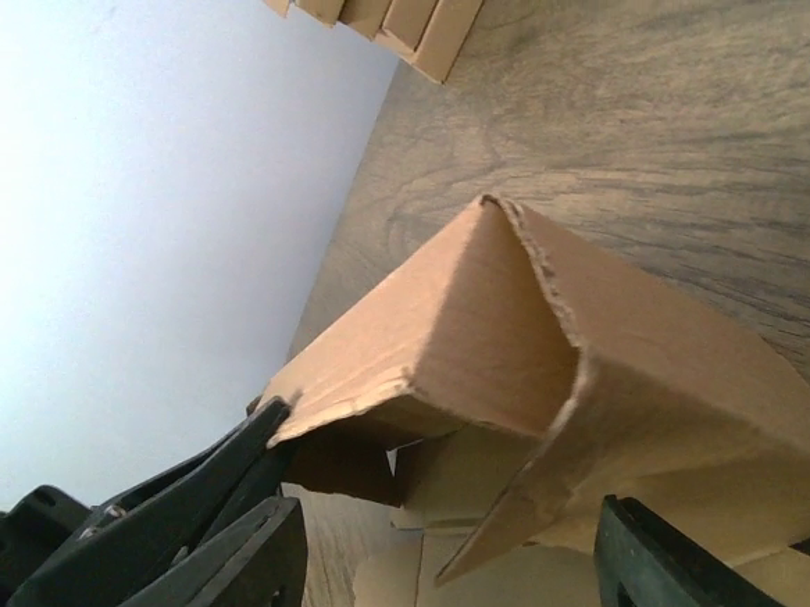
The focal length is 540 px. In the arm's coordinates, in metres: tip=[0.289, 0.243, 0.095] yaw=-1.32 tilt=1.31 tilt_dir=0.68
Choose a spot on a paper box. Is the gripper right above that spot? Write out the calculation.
Paper box: at (517, 329)
Going straight down, the gripper lands at: (503, 539)
Gap right in the picture ≈ 0.020 m
Gap up in the picture ≈ 0.032 m
Picture right, in the arm's axes = (cos(yaw), sin(yaw)) = (cos(-1.32), sin(-1.32)) = (0.248, -0.969)
Picture up, in the arm's axes = (-sin(yaw), cos(yaw)) = (0.969, 0.248)
Move = gap right · picture right + gap up · picture up = 0.020 · (0.248, -0.969) + 0.032 · (0.969, 0.248) = (0.036, -0.011) m
Target = tip + move = (0.289, 0.243) + (0.036, -0.011) = (0.325, 0.232) m
Distance to move = √(0.036² + (-0.011)²) = 0.038 m
Lined up (within 0.02 m)? 0.038 ≥ 0.02, so no
